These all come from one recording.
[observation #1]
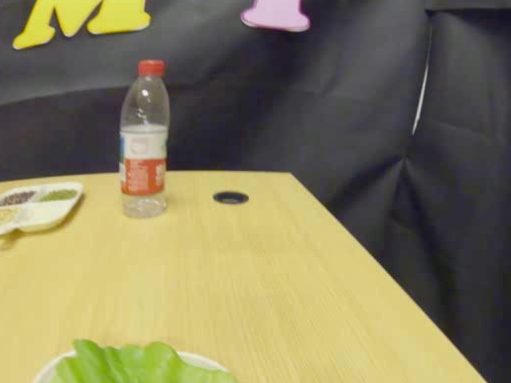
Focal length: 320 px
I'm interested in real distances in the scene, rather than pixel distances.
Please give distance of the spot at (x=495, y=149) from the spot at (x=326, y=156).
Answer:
16.2 inches
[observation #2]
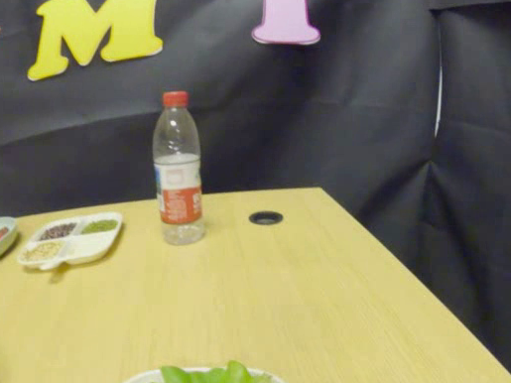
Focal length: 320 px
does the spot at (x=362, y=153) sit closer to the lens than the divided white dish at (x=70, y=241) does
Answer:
no
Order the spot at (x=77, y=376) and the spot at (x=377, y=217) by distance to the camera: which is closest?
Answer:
the spot at (x=77, y=376)
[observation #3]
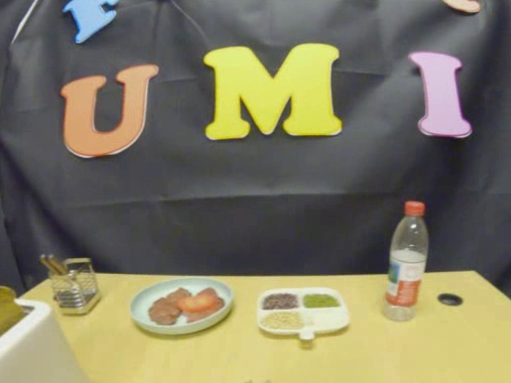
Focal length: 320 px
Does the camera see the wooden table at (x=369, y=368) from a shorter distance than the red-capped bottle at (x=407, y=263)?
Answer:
yes
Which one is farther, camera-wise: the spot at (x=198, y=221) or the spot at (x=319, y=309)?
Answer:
the spot at (x=198, y=221)
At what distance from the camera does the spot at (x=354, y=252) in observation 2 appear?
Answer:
15.9 inches
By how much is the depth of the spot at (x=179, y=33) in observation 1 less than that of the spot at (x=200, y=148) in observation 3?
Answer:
7.7 inches
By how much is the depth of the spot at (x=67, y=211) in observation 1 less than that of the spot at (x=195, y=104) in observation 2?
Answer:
12.6 inches
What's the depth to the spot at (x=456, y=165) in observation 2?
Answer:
26.3 inches
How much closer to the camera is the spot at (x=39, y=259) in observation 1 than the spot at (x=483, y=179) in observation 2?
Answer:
11.5 inches
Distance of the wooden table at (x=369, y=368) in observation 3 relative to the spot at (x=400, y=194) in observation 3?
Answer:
22.3 inches
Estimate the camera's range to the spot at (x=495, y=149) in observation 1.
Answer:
20.2 inches
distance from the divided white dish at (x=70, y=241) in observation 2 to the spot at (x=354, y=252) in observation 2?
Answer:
16.8 inches
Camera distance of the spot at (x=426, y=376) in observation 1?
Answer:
6.7 inches
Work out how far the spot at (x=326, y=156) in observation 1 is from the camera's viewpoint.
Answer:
31.2 inches
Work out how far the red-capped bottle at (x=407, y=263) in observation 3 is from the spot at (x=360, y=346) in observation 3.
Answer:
6.8 inches
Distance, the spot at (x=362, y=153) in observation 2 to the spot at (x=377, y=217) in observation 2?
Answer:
8.3 inches
